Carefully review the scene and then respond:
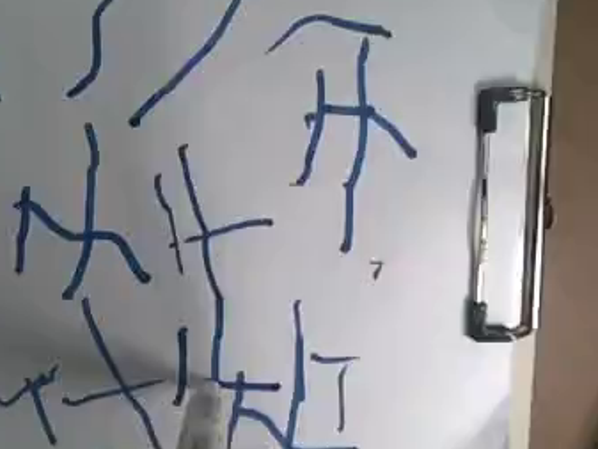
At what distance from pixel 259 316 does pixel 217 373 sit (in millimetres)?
28

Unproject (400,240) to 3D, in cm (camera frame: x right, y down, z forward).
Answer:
(3.7, 0.6, 26.1)

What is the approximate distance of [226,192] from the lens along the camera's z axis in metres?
0.248

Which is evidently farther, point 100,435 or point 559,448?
point 559,448

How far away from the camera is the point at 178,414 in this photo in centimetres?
25.8

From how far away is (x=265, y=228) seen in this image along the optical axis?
0.253 meters

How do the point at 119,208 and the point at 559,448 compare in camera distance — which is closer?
the point at 119,208

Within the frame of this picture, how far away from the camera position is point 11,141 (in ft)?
0.763

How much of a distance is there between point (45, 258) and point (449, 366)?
0.524 ft

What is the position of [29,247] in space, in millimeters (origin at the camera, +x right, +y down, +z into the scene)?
(-97, 8, 239)

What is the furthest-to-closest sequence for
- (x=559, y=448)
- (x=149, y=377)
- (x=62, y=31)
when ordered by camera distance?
(x=559, y=448) → (x=149, y=377) → (x=62, y=31)

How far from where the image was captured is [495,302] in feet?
0.883

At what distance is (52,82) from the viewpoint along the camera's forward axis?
0.232 m

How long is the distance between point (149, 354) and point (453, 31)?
0.525 ft

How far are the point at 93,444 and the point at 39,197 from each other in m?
0.097

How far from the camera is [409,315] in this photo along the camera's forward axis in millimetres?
266

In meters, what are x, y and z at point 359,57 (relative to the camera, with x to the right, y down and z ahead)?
(0.021, -0.058, 0.249)

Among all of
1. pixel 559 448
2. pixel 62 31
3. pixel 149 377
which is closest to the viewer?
pixel 62 31

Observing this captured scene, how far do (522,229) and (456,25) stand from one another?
79mm

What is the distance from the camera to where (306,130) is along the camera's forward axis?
0.250 m

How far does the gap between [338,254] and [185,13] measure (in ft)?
0.331

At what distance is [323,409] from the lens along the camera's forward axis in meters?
0.267

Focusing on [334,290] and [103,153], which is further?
[334,290]
